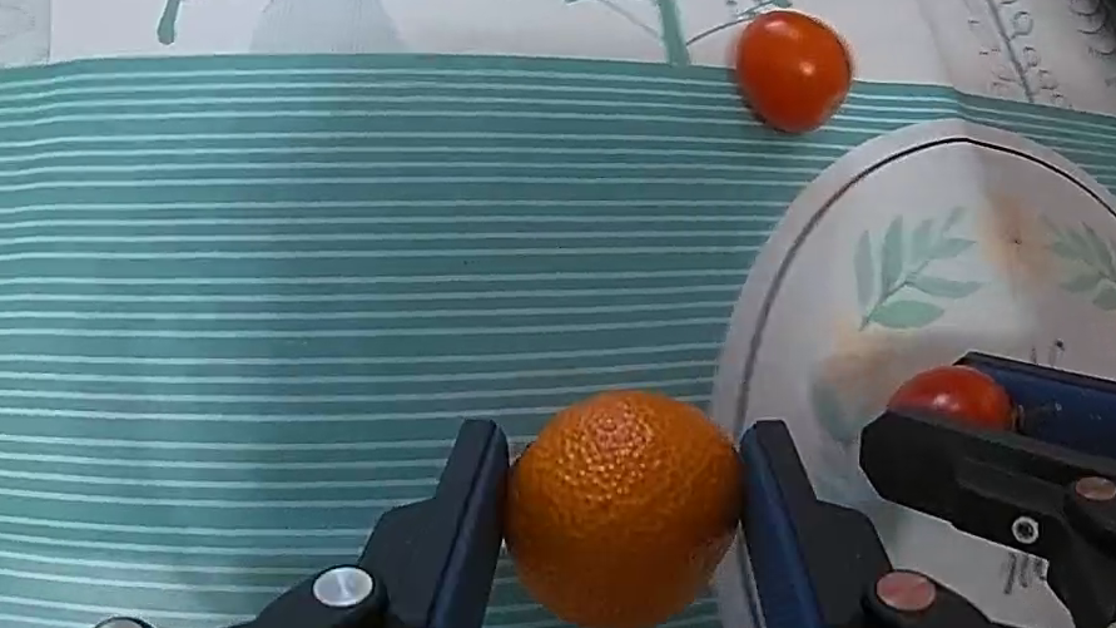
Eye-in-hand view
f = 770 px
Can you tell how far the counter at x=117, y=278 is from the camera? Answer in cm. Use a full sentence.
The counter at x=117, y=278 is at a depth of 14 cm.
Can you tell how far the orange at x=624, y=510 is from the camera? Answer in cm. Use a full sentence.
The orange at x=624, y=510 is at a depth of 10 cm.
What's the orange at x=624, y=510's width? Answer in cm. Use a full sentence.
The orange at x=624, y=510 measures 3 cm across.
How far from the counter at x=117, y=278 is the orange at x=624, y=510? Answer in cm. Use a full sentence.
The distance of the orange at x=624, y=510 from the counter at x=117, y=278 is about 11 cm.
